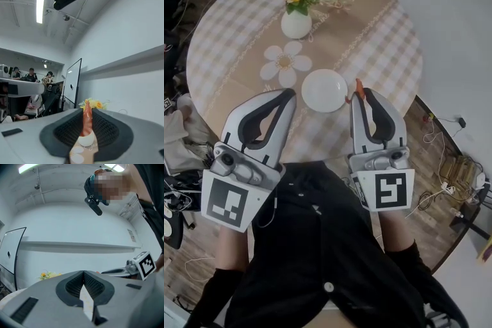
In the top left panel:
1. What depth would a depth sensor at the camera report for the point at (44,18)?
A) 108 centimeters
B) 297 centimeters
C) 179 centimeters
C) 179 centimeters
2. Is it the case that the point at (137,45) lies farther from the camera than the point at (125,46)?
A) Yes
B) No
B) No
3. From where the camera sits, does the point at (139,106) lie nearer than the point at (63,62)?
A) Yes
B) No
A) Yes
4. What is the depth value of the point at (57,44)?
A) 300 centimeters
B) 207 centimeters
A) 300 centimeters
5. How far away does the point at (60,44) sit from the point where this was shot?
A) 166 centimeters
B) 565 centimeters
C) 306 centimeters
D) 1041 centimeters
C) 306 centimeters
